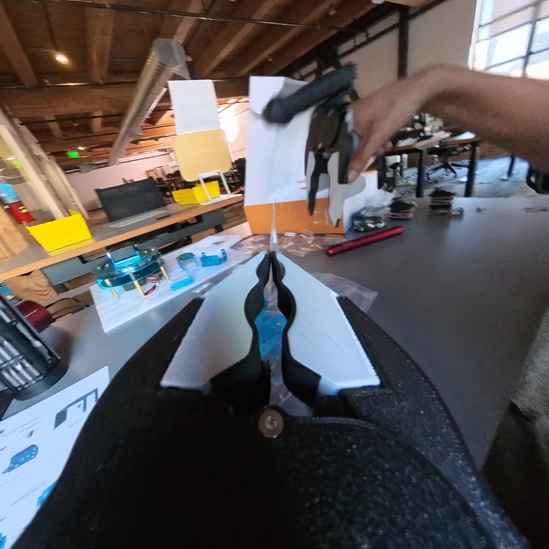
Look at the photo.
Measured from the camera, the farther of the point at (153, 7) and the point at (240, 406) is the point at (153, 7).
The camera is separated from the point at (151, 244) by 127.8 cm.
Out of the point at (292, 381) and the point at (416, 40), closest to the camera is the point at (292, 381).
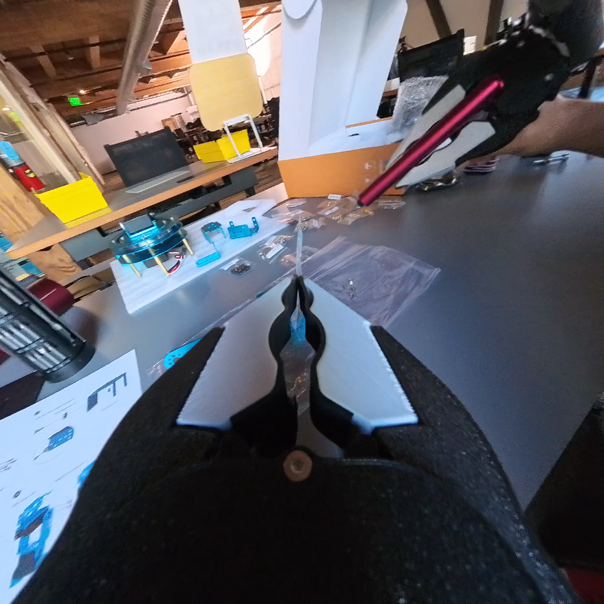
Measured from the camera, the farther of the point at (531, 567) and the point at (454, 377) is the point at (454, 377).
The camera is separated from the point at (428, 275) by 28.6 cm.
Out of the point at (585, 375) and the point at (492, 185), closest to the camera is the point at (585, 375).
